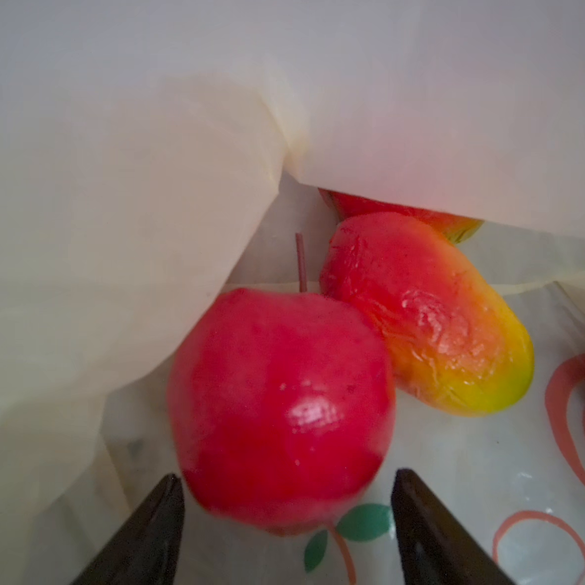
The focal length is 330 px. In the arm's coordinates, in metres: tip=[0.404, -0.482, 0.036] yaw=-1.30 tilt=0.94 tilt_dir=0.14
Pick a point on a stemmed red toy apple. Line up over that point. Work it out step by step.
Stemmed red toy apple: pixel (279, 403)
Spot straight below the gripper: (287, 488)
Gap right in the picture ≈ -0.006 m
Gap up in the picture ≈ 0.018 m
Picture right, in the arm's axes = (cos(yaw), sin(yaw)) = (cos(-1.30), sin(-1.30)) = (0.267, -0.964)
Picture up, in the arm's axes = (-sin(yaw), cos(yaw)) = (0.964, 0.267)
Move = gap right · picture right + gap up · picture up = -0.006 · (0.267, -0.964) + 0.018 · (0.964, 0.267) = (0.016, 0.011) m
Goal = tip + move = (0.404, -0.482) + (0.016, 0.011) = (0.420, -0.471) m
Distance to move = √(0.016² + 0.011²) = 0.019 m
Lined up before the move (within 0.02 m)? 0.019 < 0.02, so yes
